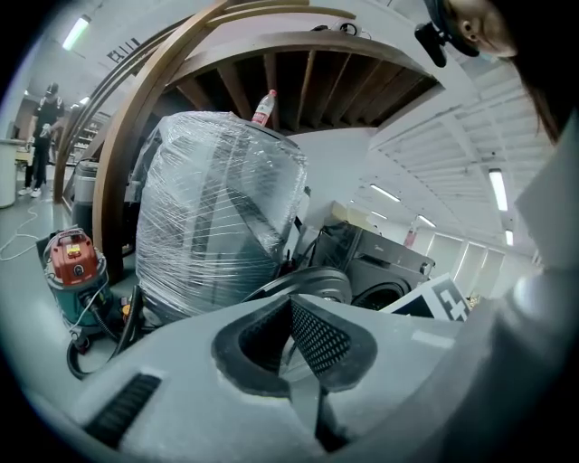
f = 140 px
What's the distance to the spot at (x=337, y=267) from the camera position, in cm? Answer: 57.7 centimeters
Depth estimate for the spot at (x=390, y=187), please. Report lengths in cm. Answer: 365.2 centimeters
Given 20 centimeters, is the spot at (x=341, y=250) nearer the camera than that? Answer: Nope
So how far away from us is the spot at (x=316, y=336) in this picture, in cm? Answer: 7.4 centimeters
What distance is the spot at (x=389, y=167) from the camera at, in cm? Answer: 272.7 centimeters
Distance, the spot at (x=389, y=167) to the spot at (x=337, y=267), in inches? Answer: 137.1 inches
